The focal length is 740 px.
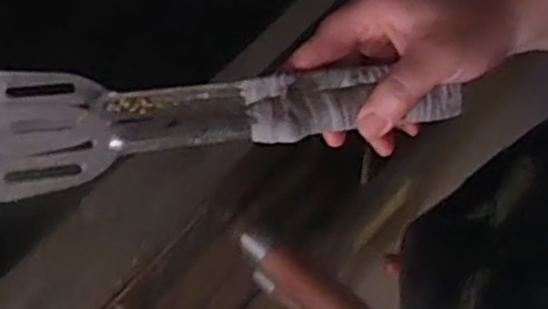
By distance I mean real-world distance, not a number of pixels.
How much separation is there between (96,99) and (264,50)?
7.03 inches

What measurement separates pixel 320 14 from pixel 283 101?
199mm

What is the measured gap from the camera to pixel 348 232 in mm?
1129

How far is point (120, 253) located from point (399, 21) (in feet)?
0.761

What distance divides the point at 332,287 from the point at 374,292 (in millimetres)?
567

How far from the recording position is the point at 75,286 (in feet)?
1.542

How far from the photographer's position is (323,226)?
1.128m

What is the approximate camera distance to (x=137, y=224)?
0.487 metres

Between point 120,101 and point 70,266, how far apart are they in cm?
12.8

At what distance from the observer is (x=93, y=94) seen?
1.303 feet

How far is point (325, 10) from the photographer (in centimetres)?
55.6

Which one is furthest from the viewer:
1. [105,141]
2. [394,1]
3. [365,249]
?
[365,249]

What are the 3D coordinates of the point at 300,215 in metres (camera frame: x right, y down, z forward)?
(0.040, 0.093, 1.130)

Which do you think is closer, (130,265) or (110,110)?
(110,110)

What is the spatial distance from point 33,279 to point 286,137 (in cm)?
19.3

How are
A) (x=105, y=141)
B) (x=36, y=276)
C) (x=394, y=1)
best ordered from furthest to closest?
(x=36, y=276)
(x=394, y=1)
(x=105, y=141)

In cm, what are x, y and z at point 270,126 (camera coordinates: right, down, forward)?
(-0.2, -1.4, 37.5)

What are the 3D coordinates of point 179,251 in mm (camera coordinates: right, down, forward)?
(-65, 66, 510)

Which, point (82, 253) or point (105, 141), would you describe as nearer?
point (105, 141)

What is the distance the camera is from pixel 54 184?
354 mm

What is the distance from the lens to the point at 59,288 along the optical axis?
1.526 ft

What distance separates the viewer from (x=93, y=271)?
1.559 feet
